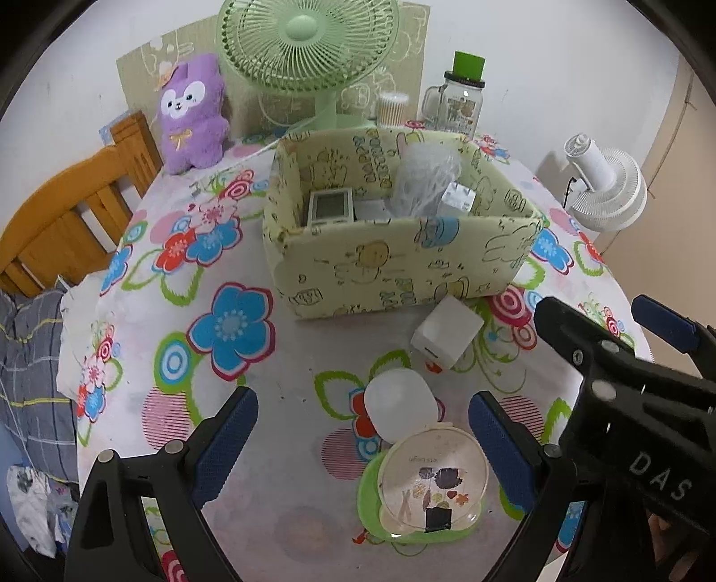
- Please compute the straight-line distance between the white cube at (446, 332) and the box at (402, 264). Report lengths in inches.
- Around 2.5 inches.
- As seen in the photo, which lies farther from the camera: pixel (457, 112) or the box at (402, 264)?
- I'd go with pixel (457, 112).
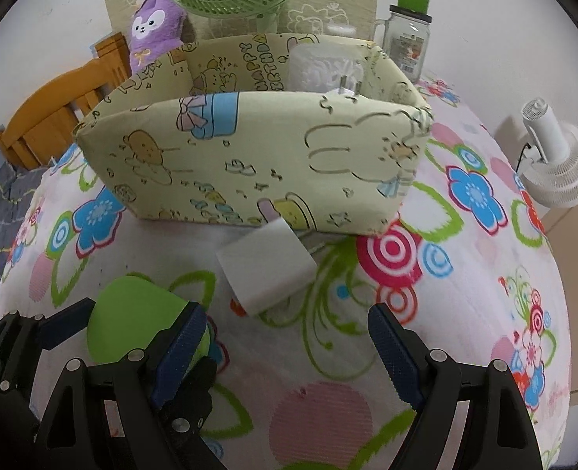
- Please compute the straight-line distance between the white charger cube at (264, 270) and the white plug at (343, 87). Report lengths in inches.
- Around 5.9 inches.
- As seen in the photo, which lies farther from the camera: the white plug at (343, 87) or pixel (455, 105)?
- I'd go with pixel (455, 105).
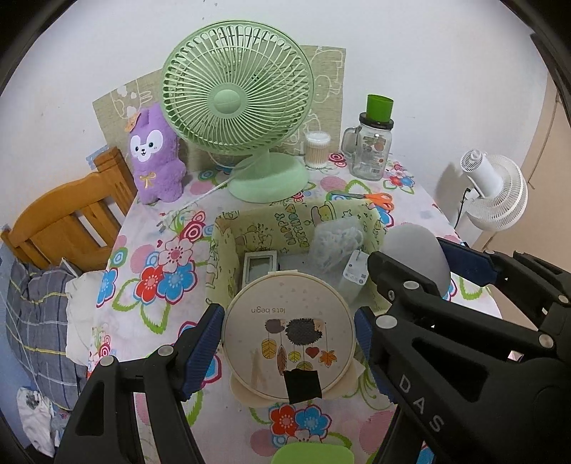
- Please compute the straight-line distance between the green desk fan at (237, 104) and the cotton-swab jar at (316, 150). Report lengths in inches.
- Around 9.9 inches.
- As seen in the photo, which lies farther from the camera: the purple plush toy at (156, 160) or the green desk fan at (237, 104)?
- I'd go with the purple plush toy.
